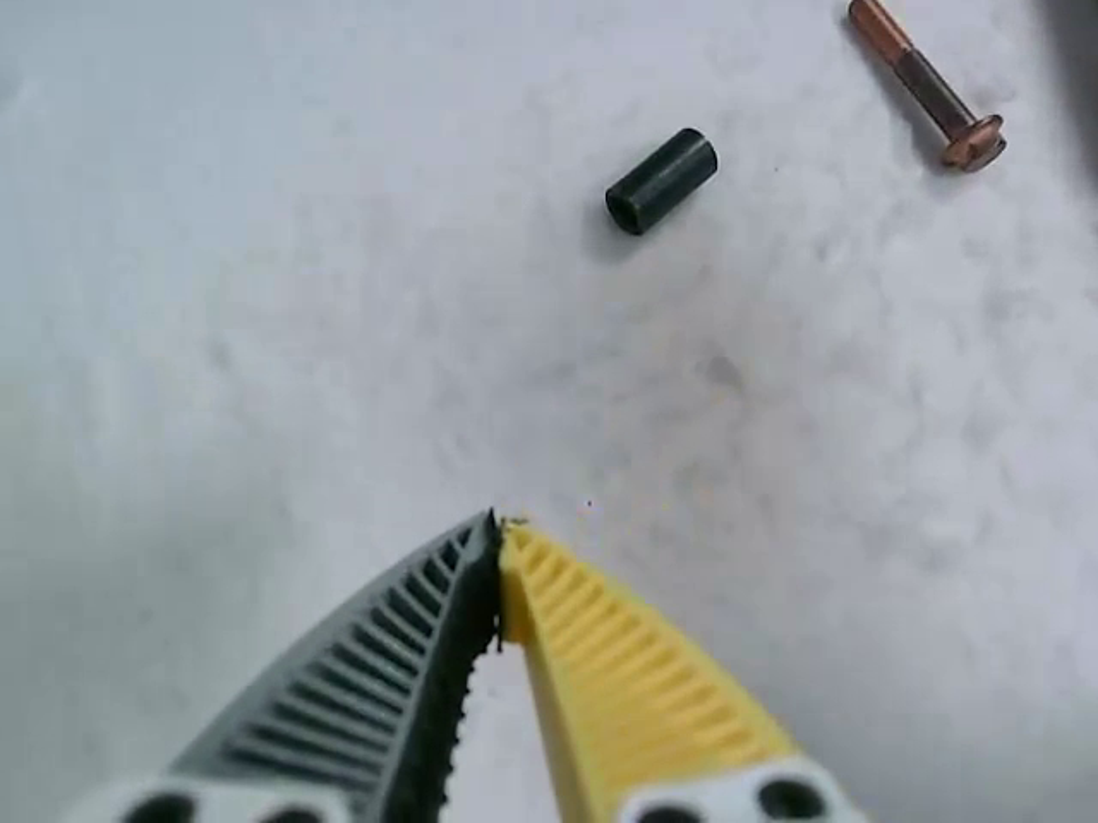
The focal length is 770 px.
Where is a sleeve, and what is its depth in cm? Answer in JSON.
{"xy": [661, 182], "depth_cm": 24.1}
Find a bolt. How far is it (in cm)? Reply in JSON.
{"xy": [927, 88], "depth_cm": 26.2}
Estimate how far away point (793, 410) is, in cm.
23.7
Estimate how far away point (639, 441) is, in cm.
23.3
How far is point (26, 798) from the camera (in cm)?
20.0
